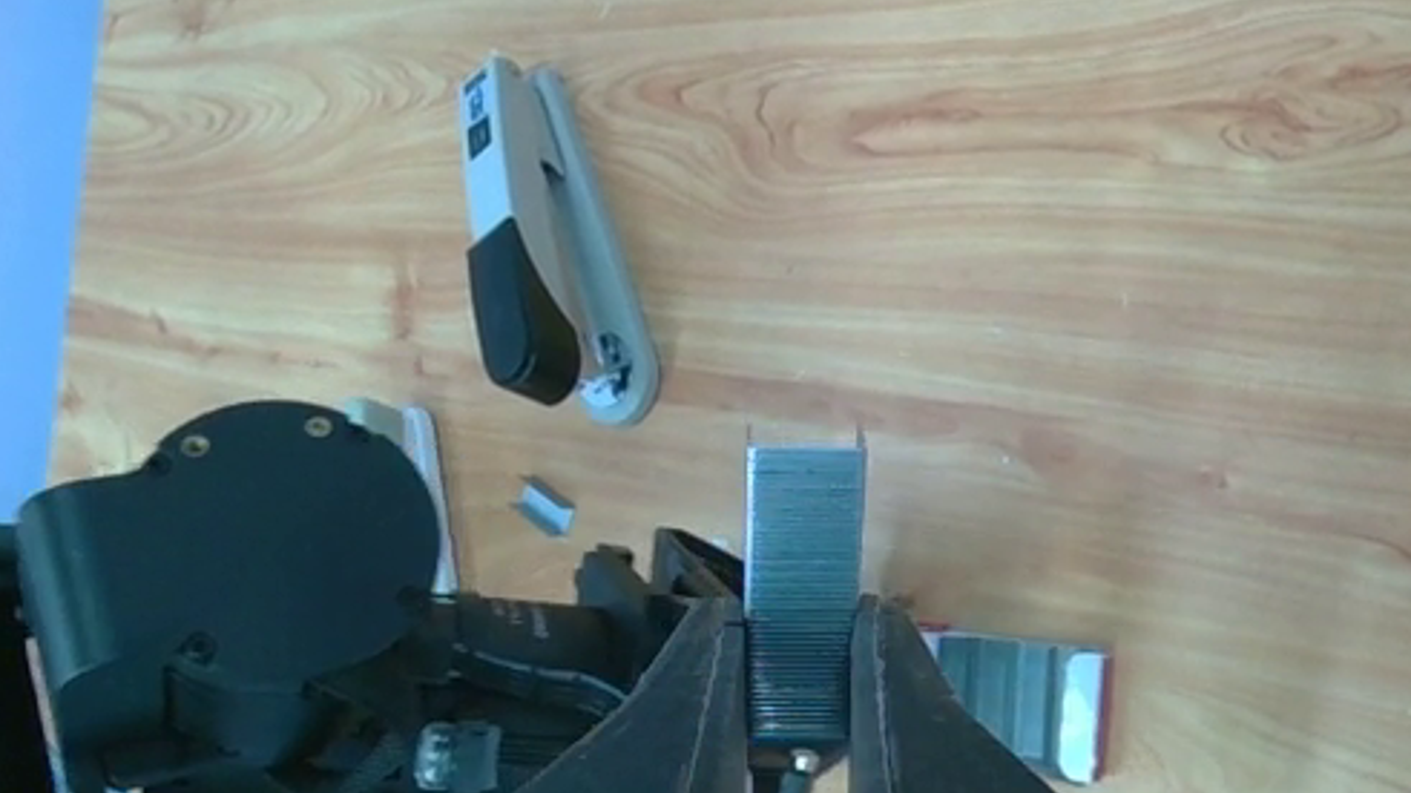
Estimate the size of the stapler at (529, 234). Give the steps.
Physical size ≈ 13.7 cm
Edges: (478, 73), (586, 410)
Apparent size = √((586 - 478)² + (410 - 73)²) = 354 px
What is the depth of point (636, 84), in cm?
48.0
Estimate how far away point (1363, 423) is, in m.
0.324
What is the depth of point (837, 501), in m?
0.129
